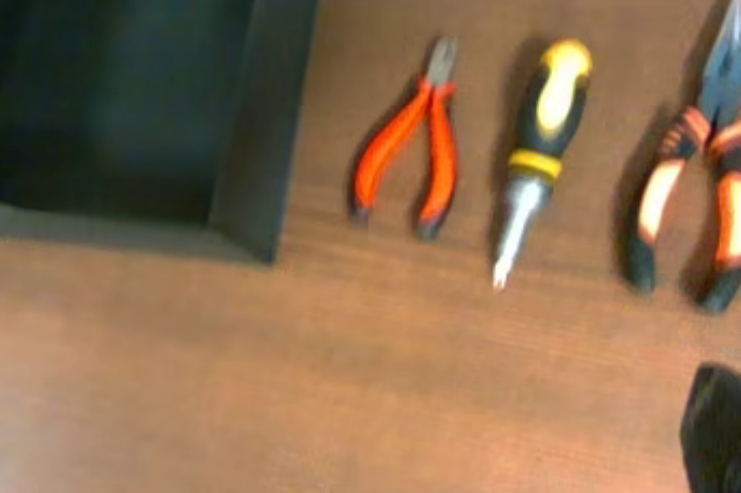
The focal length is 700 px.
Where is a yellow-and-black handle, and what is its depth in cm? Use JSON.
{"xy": [556, 93], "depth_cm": 33.9}
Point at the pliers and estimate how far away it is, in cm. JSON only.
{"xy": [427, 106], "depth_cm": 37.8}
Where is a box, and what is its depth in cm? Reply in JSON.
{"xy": [87, 123], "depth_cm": 42.2}
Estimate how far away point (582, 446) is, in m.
0.310
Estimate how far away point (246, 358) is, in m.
0.354
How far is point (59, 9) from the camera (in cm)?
45.5
